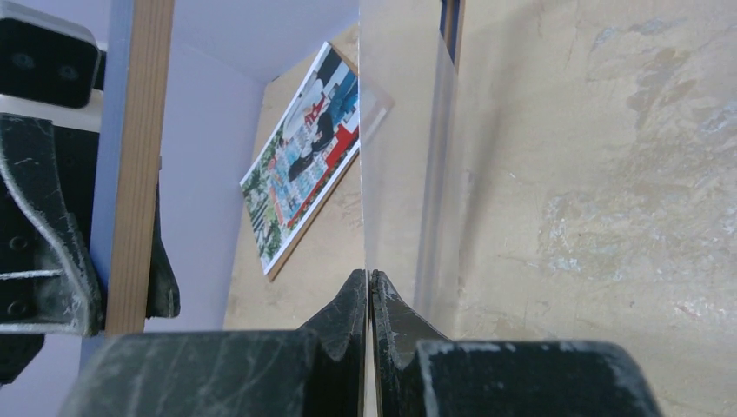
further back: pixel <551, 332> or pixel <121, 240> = pixel <551, 332>
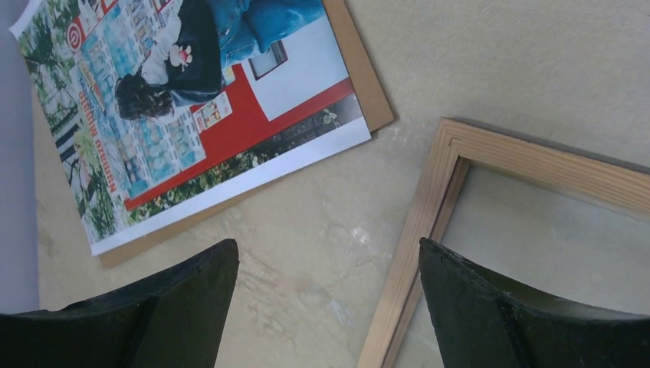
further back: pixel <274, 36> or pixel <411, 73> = pixel <274, 36>
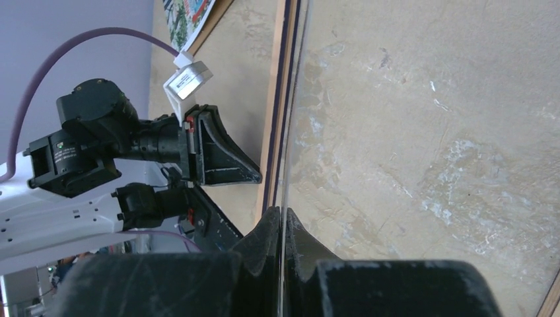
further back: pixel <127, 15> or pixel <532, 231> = pixel <127, 15>
